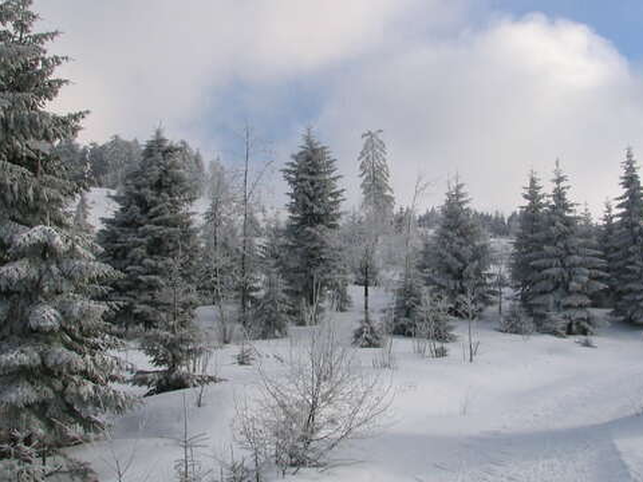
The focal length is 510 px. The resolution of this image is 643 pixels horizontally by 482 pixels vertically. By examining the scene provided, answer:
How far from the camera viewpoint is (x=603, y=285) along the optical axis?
2920 cm

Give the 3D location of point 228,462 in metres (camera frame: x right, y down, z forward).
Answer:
(-1.52, 3.66, 8.54)

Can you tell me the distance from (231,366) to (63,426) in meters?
8.25

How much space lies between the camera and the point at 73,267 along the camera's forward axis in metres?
8.13

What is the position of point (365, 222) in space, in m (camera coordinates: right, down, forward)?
(2.92, -1.20, 33.59)

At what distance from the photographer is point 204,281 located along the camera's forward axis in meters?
26.6

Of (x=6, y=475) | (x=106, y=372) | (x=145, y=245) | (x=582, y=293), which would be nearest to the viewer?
(x=6, y=475)

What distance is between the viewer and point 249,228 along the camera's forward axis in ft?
96.5

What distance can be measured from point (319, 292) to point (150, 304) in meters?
9.52

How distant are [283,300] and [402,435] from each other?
17.5 meters

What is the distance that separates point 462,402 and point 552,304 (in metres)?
19.3

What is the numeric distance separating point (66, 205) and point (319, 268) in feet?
68.4

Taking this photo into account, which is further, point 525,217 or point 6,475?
point 525,217

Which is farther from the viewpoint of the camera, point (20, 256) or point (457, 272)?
point (457, 272)

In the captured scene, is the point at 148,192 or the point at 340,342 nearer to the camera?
the point at 340,342

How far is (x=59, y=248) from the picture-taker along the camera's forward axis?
7.84 m

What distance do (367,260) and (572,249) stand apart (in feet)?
43.7

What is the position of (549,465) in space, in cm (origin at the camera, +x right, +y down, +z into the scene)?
(343, 337, 739)

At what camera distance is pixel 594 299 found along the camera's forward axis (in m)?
36.5

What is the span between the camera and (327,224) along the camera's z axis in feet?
102

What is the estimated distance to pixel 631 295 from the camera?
31316 millimetres

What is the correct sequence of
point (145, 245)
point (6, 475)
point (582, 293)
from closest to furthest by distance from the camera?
point (6, 475), point (145, 245), point (582, 293)

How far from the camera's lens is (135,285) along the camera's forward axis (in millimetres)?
23452
